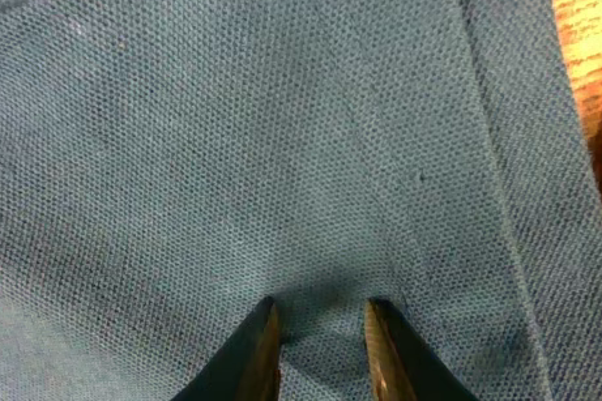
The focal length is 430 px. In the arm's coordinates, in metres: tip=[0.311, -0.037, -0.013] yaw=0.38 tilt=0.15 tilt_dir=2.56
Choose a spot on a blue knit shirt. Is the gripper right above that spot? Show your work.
Blue knit shirt: at (246, 127)
Going straight down, the gripper lands at: (332, 319)
Offset right in the image ~ -0.016 m
Offset up in the image ~ 0.043 m
Image right, in the arm's axes = (cos(yaw), sin(yaw)) = (cos(0.38), sin(0.38)) = (0.929, 0.371)
Image up, in the arm's axes = (-sin(yaw), cos(yaw)) = (-0.371, 0.929)
Move = offset right * image right + offset up * image up = -0.016 * (0.929, 0.371) + 0.043 * (-0.371, 0.929) = (-0.031, 0.034) m
Goal = tip + move = (0.311, -0.037) + (-0.031, 0.034) = (0.280, -0.003) m
Length of the move = sqrt((-0.031)**2 + 0.034**2) = 0.046 m
Lined up (within 0.02 m)? 0.046 >= 0.02, so no
